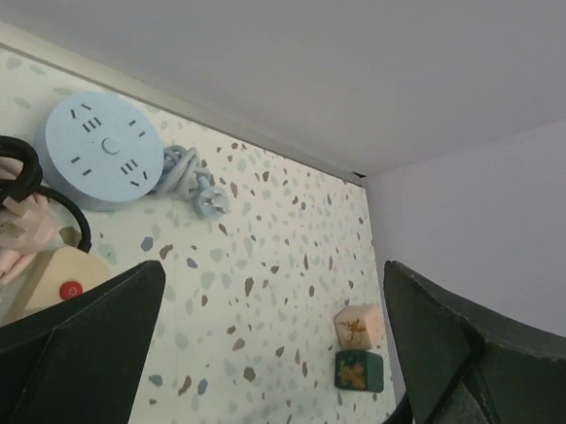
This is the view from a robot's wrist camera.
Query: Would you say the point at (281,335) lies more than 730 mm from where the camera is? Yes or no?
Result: No
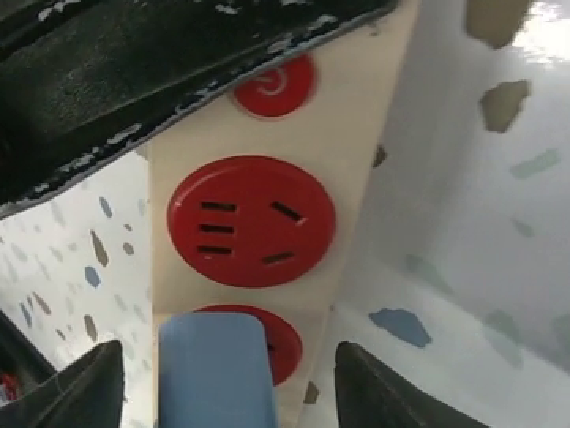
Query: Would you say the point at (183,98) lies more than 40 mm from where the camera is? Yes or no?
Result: Yes
